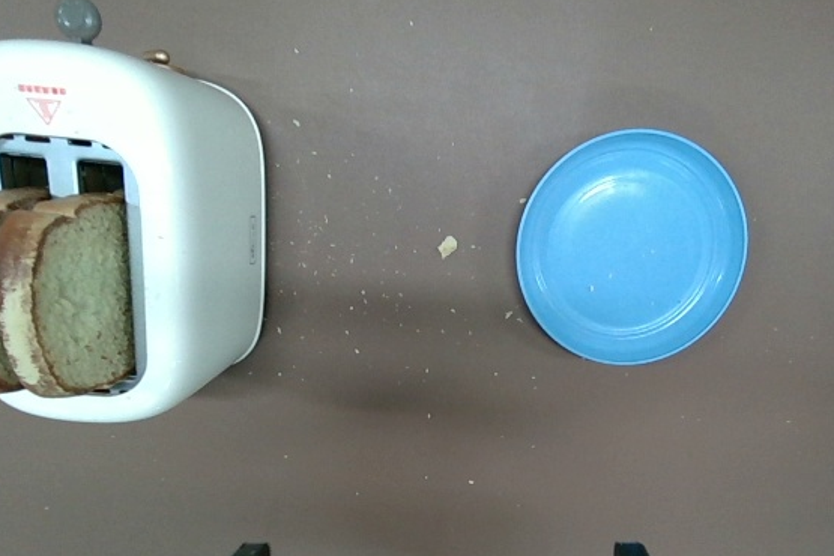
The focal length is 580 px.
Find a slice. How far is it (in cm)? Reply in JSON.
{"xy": [63, 295], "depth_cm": 29.8}
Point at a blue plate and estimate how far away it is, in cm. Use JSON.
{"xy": [631, 239], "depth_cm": 50.4}
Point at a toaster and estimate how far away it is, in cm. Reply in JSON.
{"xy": [90, 117], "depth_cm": 31.5}
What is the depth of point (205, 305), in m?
0.373
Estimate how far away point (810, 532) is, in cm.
59.7
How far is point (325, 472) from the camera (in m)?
0.551
